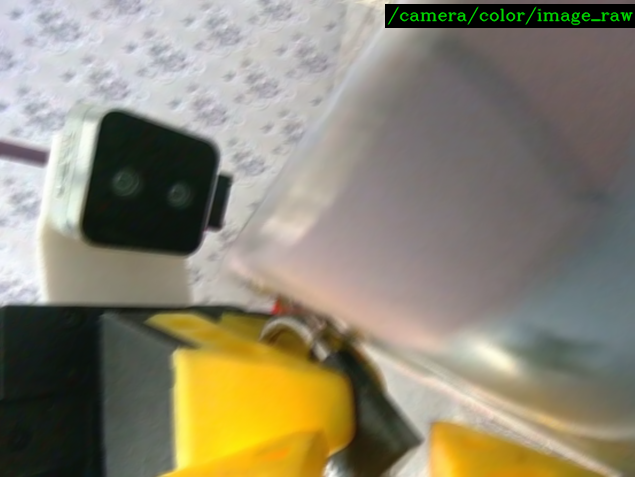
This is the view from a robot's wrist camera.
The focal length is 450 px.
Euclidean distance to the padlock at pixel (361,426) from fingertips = 0.6cm.
